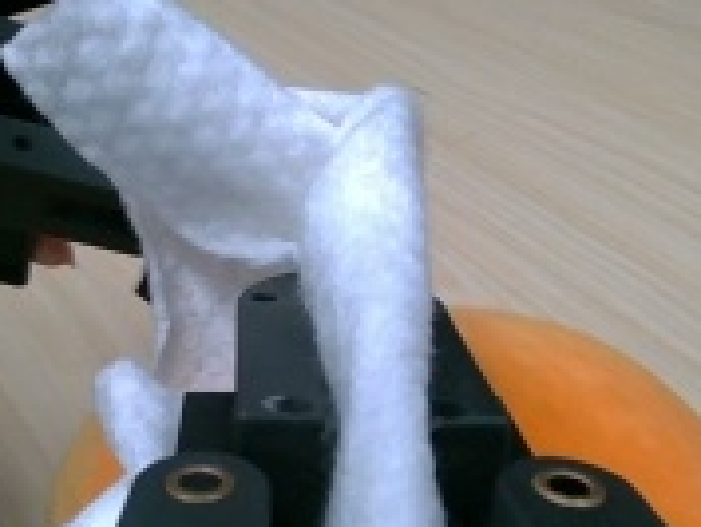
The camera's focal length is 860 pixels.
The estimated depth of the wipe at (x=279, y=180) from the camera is 4.2 inches.
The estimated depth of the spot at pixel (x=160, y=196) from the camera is 4.3 inches.
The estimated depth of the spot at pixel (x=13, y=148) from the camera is 5.7 inches.
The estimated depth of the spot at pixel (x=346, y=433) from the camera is 3.1 inches.
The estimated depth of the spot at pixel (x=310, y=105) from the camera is 4.4 inches.
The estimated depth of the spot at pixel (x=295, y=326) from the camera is 3.6 inches.
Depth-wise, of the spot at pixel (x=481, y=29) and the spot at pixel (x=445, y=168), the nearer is the spot at pixel (x=445, y=168).
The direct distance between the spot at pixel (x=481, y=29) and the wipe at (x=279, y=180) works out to 15.4 inches.
